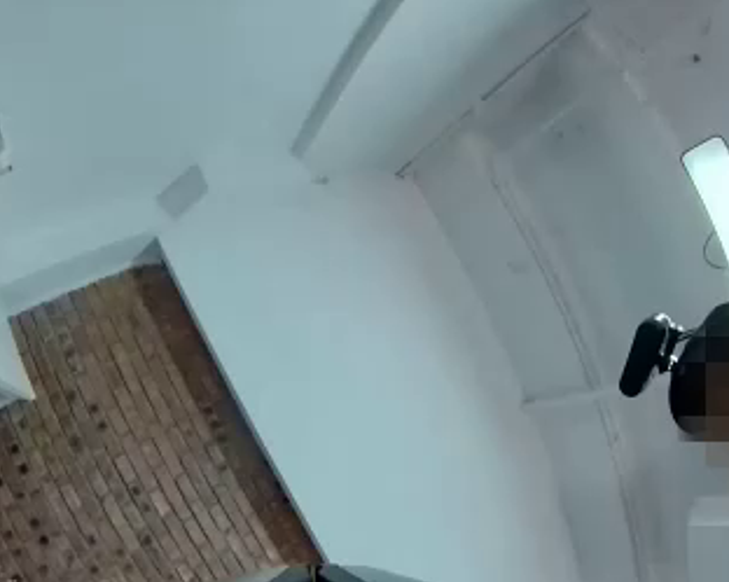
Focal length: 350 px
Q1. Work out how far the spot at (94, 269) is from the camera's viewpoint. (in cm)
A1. 118.5 cm from the camera.

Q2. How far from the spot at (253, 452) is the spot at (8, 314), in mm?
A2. It's about 1138 mm.

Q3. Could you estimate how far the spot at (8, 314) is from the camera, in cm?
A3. Looks like 96.2 cm.

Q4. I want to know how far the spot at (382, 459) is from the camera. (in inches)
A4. 56.4 in.

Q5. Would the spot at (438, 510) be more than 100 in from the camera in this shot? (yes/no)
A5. No.

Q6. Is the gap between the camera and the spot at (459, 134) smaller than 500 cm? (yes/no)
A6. Yes.

